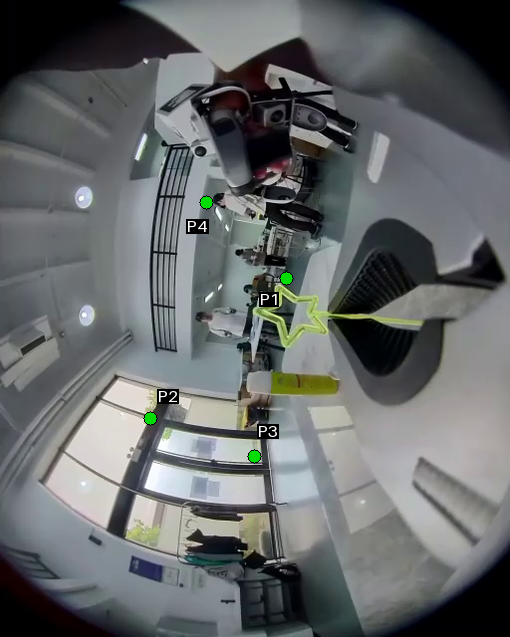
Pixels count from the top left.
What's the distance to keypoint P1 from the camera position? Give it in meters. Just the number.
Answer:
3.4
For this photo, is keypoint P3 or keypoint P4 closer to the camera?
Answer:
keypoint P3
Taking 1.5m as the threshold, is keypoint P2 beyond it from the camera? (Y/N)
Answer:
Y.
